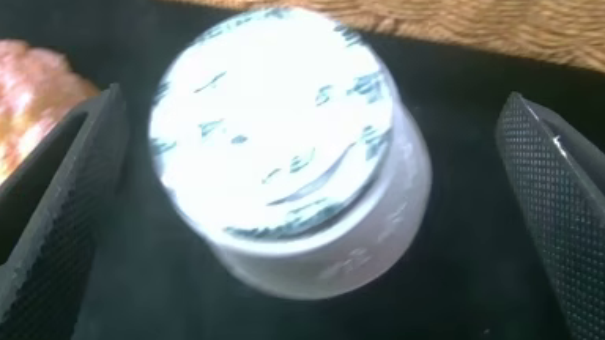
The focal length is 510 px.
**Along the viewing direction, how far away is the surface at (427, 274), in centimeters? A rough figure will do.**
20

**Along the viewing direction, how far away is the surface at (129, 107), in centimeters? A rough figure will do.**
22

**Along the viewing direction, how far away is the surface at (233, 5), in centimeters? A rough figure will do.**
22

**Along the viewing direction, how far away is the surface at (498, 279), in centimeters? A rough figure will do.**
19

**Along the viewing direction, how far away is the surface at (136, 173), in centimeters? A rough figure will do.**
21

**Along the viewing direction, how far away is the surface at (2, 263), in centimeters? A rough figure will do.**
8

